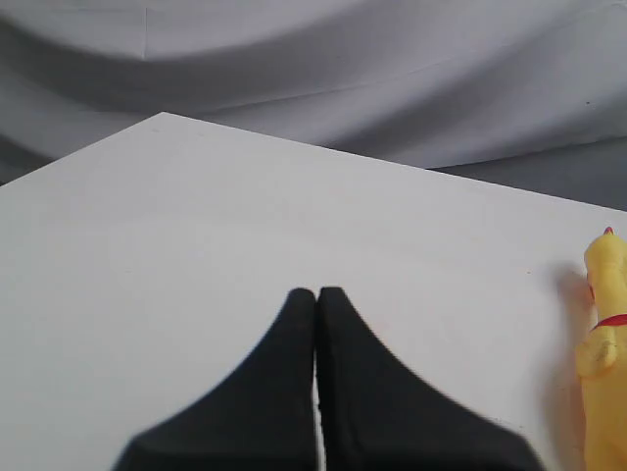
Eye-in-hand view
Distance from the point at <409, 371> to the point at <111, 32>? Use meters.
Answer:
1.098m.
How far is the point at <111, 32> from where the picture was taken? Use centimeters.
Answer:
100.6cm.
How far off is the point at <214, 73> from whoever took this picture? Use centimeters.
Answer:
98.9cm.
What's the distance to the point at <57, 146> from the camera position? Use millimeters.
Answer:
1208mm.
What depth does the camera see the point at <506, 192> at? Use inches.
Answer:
25.6in.
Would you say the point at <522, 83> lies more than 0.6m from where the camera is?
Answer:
Yes.
